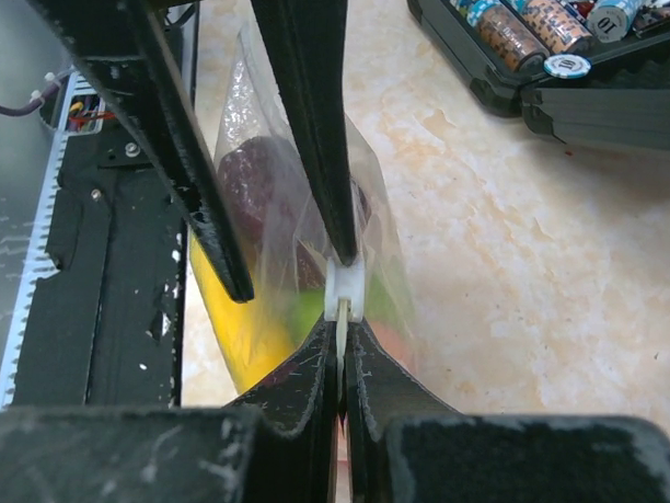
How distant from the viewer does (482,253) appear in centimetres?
39.8

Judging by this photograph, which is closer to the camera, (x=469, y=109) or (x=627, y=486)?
(x=627, y=486)

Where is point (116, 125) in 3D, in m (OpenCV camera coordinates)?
(-0.212, -0.122, 0.469)

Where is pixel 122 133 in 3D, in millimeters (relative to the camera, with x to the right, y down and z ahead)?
(-204, -114, 463)

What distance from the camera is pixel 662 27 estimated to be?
45.5 cm

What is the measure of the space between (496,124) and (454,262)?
6.55 inches

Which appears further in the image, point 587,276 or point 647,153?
point 587,276

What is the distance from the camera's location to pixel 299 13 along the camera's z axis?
0.084 meters

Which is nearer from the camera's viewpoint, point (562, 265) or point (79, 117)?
point (562, 265)

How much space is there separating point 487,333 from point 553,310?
0.059m

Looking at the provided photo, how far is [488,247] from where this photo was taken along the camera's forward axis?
1.315ft

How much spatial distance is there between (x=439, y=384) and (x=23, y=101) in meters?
0.495

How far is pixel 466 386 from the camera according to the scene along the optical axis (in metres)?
0.345

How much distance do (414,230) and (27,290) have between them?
1.053 feet

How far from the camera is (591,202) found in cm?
41.9

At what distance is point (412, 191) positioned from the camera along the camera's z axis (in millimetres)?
432

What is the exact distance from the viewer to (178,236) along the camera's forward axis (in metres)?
0.415
